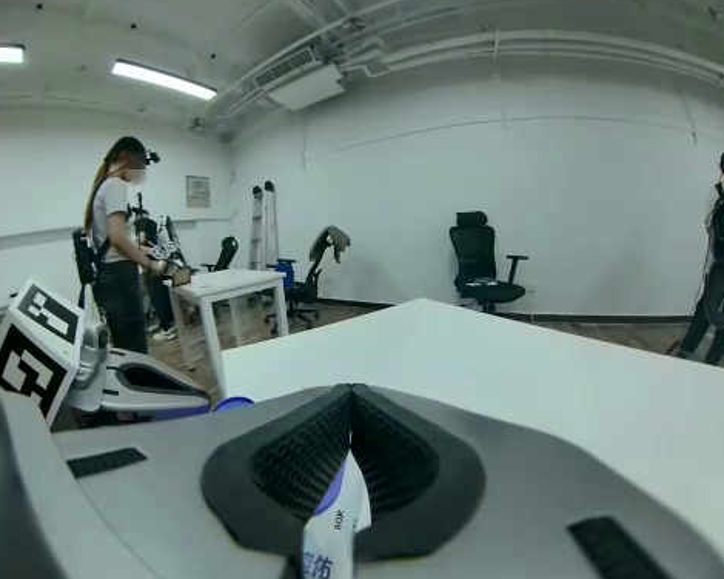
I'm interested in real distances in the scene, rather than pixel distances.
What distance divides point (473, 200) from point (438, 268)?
2.729 ft

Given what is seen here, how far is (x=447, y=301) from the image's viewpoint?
2.59 m

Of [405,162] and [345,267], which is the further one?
[345,267]

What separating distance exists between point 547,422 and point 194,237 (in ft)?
14.19

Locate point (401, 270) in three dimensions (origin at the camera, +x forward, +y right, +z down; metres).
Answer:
(2.736, 0.468, -0.225)

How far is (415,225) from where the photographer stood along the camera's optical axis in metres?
2.54

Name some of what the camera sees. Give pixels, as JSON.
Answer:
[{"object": "pack", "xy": [328, 547]}, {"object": "distance", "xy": [124, 253]}]

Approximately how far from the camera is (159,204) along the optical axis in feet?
8.56

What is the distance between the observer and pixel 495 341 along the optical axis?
1.526 feet

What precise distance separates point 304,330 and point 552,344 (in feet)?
7.49

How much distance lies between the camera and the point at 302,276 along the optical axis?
11.032 feet

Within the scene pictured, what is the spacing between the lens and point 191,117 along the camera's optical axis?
2351 mm

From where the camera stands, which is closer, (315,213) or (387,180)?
(387,180)

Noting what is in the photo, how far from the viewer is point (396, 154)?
7.938ft

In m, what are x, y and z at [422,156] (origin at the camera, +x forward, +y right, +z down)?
(2.304, 0.691, -1.470)

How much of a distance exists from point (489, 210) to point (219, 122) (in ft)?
13.43

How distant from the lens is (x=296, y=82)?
76.84 inches
